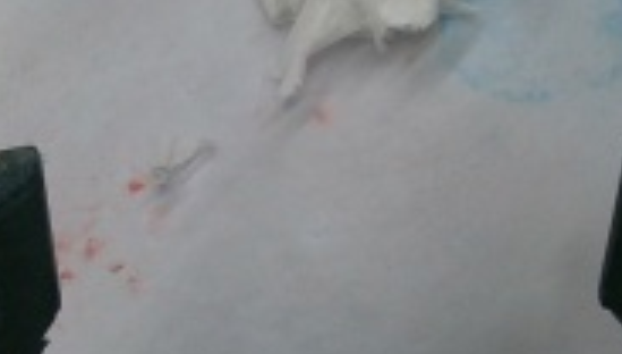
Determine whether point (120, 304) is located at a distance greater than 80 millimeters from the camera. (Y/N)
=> Y
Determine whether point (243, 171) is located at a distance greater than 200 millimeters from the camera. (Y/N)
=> N
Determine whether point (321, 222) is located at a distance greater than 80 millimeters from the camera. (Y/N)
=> Y
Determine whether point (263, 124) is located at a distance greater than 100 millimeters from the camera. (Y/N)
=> Y
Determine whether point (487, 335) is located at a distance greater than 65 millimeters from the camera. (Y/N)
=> Y
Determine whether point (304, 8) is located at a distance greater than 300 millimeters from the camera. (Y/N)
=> N
